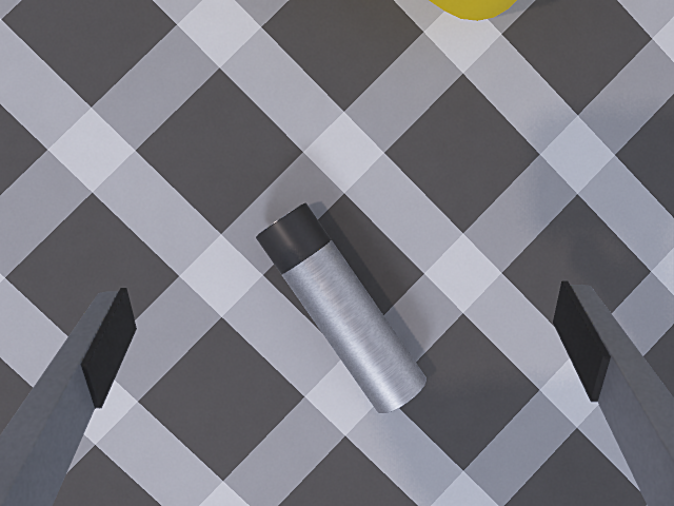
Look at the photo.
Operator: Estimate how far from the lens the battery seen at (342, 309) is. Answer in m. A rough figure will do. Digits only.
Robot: 0.17
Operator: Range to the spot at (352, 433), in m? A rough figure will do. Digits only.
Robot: 0.19
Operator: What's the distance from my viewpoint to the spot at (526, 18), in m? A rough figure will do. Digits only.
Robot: 0.20
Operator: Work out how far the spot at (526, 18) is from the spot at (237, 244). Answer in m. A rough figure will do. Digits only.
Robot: 0.12
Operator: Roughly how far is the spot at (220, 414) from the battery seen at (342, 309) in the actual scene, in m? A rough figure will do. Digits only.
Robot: 0.05
